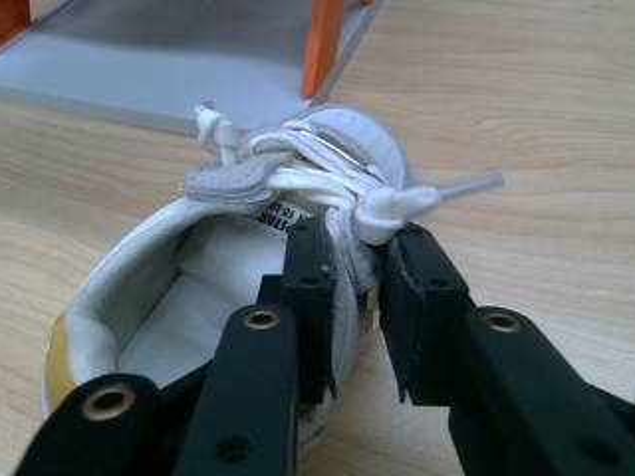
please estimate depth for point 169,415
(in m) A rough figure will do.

The depth is 0.06 m.

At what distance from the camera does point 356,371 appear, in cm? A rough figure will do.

That's 15 cm.

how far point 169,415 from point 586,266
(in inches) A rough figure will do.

It's about 7 in.

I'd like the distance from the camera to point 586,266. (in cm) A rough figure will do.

I'd say 17 cm.

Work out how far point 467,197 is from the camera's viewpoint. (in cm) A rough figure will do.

It's roughly 20 cm from the lens.

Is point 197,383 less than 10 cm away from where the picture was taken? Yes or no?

Yes.

